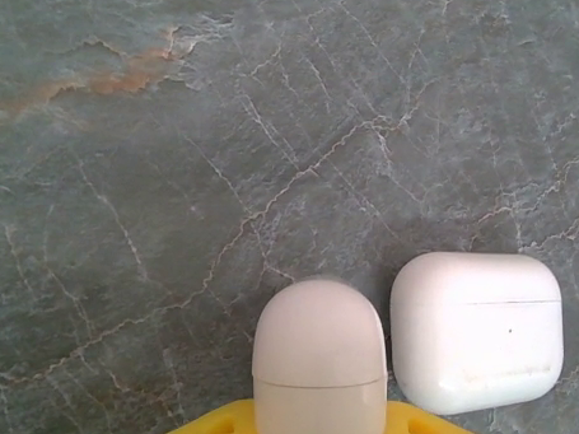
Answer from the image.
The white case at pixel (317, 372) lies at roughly 6.9 cm from the camera.
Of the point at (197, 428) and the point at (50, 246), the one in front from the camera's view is the point at (197, 428).
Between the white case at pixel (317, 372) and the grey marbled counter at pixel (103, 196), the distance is 6.9 cm.
